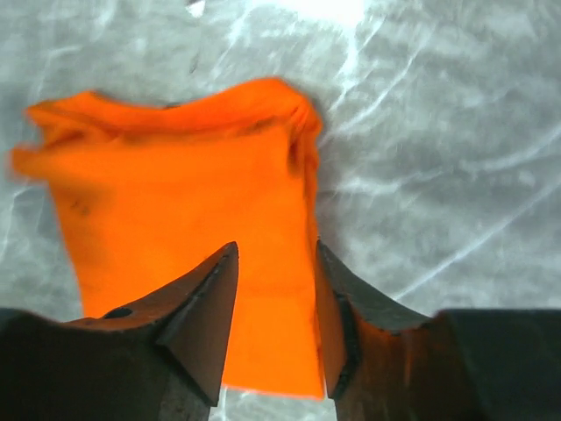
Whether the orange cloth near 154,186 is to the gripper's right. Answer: no
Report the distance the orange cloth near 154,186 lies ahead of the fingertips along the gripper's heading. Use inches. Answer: 2.9
